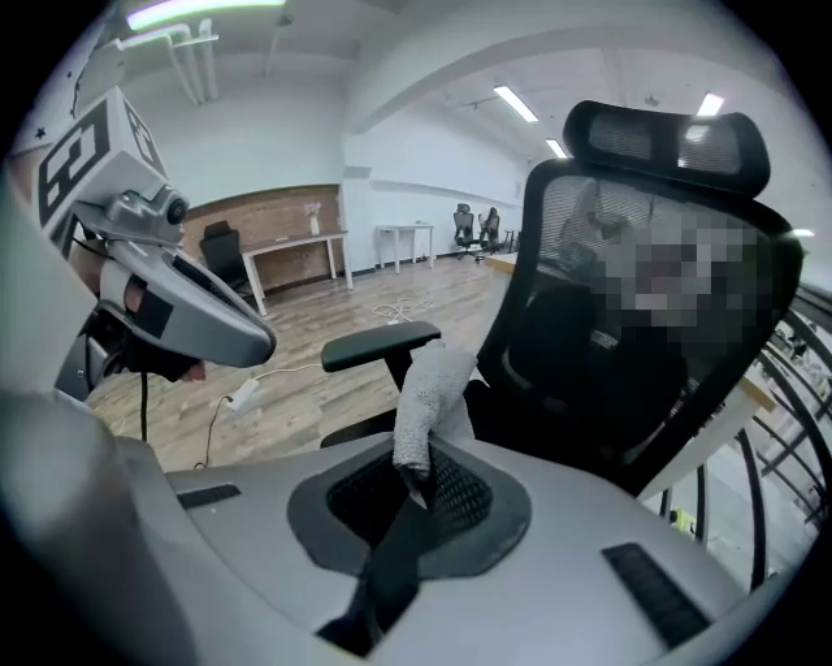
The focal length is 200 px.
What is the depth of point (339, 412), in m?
0.929
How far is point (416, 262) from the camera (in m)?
3.768
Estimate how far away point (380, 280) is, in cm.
276.4
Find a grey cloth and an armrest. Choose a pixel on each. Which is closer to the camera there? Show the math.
Grey cloth: pixel (432, 403), depth ≈ 10.2 cm
Armrest: pixel (354, 350), depth ≈ 33.7 cm
Depths: 10.2 < 33.7
Answer: grey cloth
